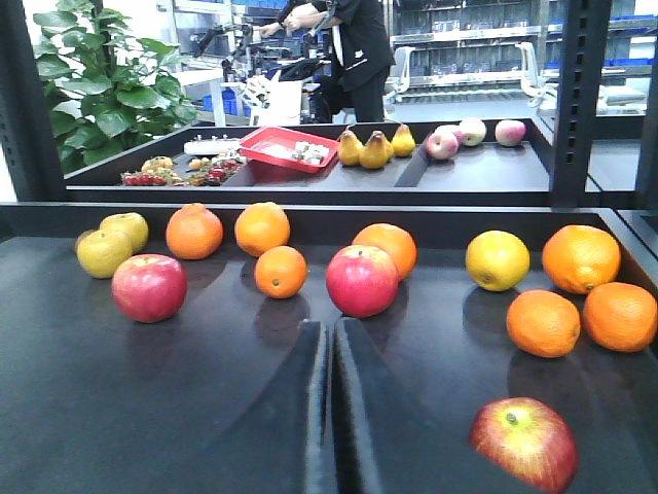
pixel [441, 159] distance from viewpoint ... 139 centimeters.
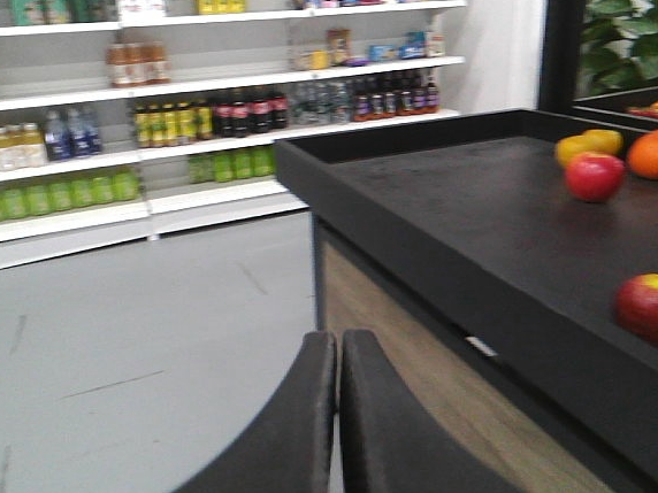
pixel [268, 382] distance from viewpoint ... 169 centimeters.
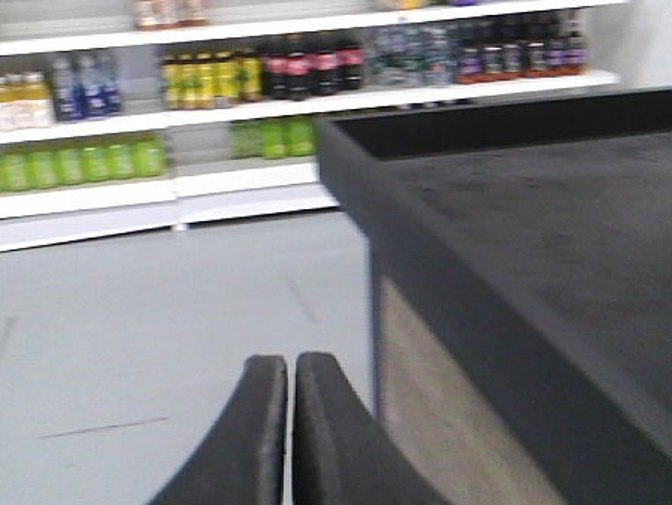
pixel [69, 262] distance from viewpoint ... 251 centimeters.
